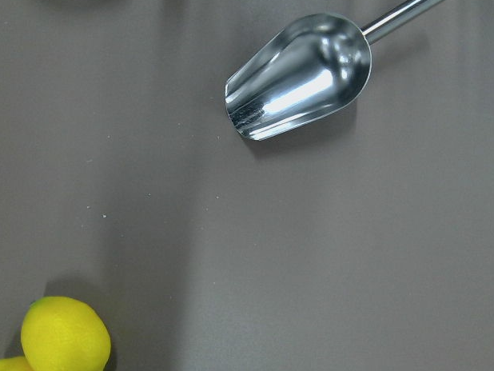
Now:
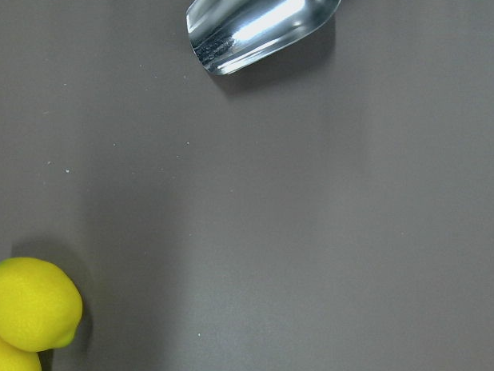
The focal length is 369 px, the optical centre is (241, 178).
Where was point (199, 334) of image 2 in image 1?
out of view
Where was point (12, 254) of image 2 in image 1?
[46, 291]
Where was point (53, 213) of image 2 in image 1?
[87, 254]
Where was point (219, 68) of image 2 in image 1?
[250, 134]
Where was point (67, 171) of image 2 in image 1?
[104, 216]
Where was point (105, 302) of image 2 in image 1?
[130, 342]
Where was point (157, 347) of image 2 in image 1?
out of view
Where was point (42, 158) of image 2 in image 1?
[82, 203]
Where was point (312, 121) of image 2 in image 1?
[332, 185]
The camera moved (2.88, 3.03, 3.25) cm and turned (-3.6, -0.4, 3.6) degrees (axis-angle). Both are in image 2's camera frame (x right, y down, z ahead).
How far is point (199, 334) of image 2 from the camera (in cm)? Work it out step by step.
In image 1: out of view, so can't triangulate
Depth by eye ≈ 34.5 cm
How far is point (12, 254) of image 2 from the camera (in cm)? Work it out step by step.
In image 1: (46, 291)
Lens distortion: small
Corrected for the turn = (46, 291) rotated by (3.6, 0.4, -3.6) degrees = (59, 277)
Disparity in x = 59 − 12 = 47 px
Pixels from centre = 59 − 241 = -182 px
Depth = (focal length × move right − pixels from centre × move ahead) ÷ disparity = (369 × 2.88 − (-182) × 3.25) ÷ 47 = (1062.72 − (-591.5)) ÷ 47 = 1654.22 ÷ 47 = 35.2 cm
